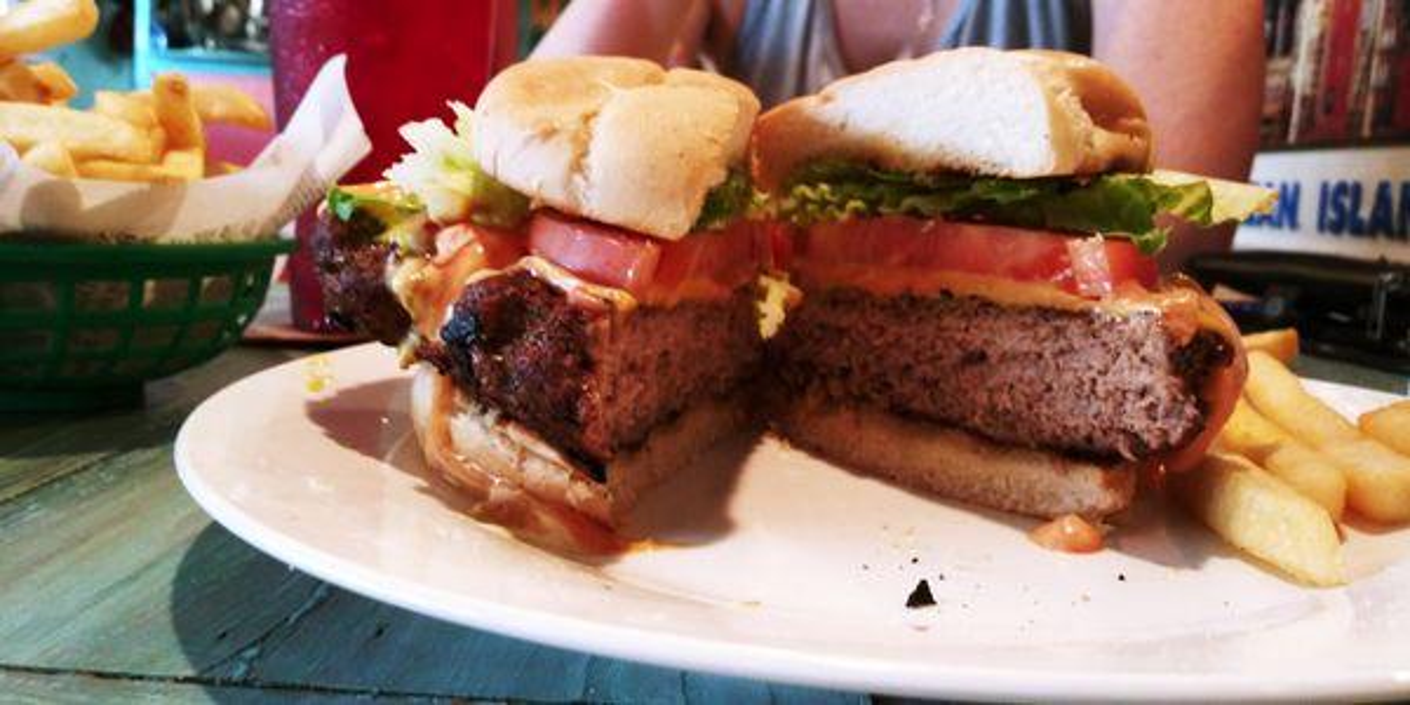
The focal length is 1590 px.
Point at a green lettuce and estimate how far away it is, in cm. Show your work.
Location: (1021, 200)
Edges: (776, 200), (1270, 205)
Apparent size = √((1270 − 776)² + (205 − 200)²) = 494 px
Actual size ≈ 11.9 cm
Depth = focal length × actual size / apparent size = 1590 × 11.9 / 494 = 38.3 cm
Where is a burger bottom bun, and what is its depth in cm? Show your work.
Location: (955, 461)
Edges: (776, 419), (1129, 504)
Apparent size = √((1129 − 776)² + (504 − 419)²) = 363 px
Actual size ≈ 9.1 cm
Depth = focal length × actual size / apparent size = 1590 × 9.1 / 363 = 39.9 cm
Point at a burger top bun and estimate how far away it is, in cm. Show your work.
Location: (962, 118)
Edges: (755, 132), (1140, 113)
Apparent size = √((1140 − 755)² + (132 − 113)²) = 385 px
Actual size ≈ 9.4 cm
Depth = focal length × actual size / apparent size = 1590 × 9.4 / 385 = 38.8 cm
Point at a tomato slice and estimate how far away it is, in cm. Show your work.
Location: (978, 254)
Edges: (800, 236), (1157, 273)
Apparent size = √((1157 − 800)² + (273 − 236)²) = 359 px
Actual size ≈ 8.8 cm
Depth = focal length × actual size / apparent size = 1590 × 8.8 / 359 = 39.0 cm
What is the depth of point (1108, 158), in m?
0.383
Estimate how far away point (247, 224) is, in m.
0.415
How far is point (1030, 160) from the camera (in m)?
0.375
